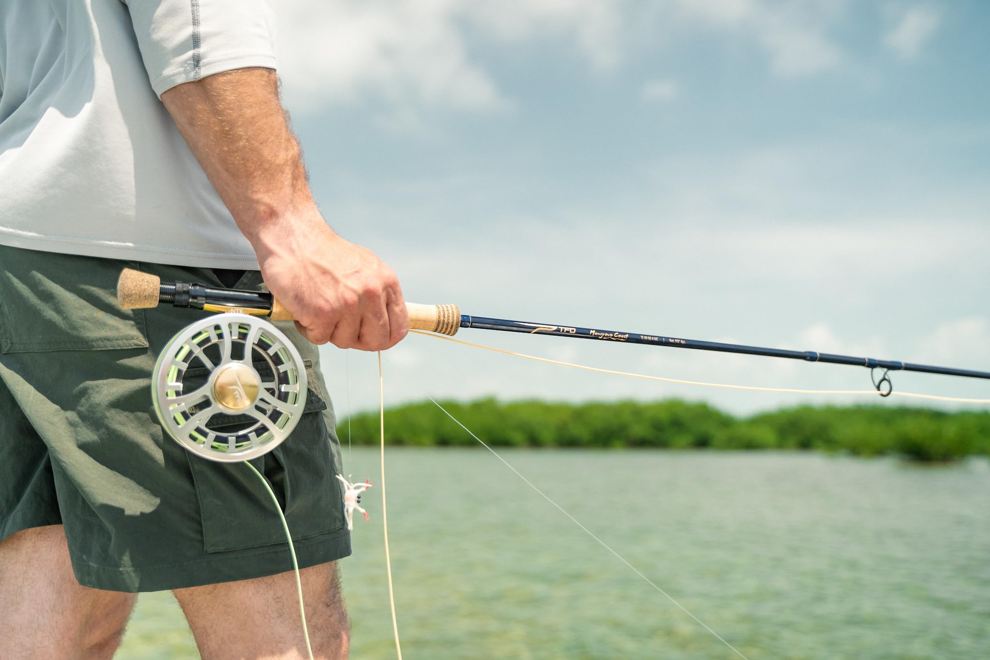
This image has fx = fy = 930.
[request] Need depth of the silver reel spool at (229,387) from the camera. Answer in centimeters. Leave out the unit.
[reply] 60.8
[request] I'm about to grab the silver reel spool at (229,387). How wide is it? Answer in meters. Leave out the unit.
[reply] 0.101
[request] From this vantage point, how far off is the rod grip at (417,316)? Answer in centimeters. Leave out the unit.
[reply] 71.3
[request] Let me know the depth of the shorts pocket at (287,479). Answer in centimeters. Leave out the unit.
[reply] 63.9
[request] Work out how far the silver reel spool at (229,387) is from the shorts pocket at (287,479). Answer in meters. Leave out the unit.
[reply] 0.079
